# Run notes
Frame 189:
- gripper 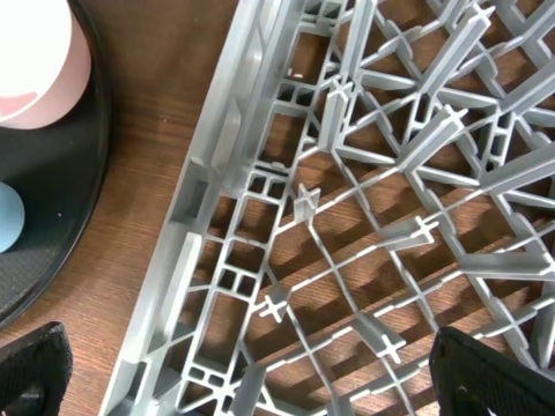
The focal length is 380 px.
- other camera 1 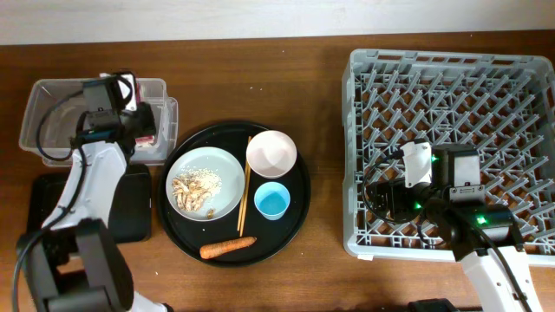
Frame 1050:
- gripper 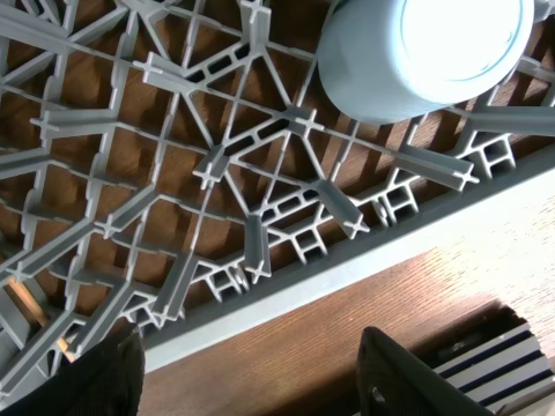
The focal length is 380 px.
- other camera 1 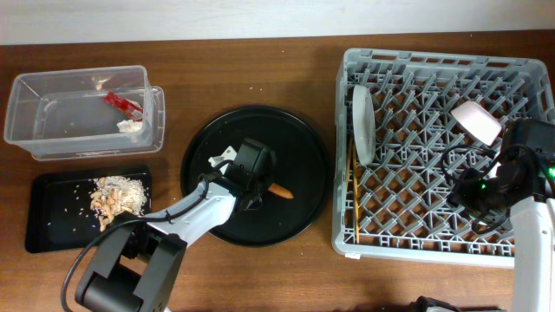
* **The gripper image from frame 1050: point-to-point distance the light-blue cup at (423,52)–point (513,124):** 11 centimetres.
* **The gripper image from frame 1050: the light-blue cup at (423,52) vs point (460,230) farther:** Point (460,230).
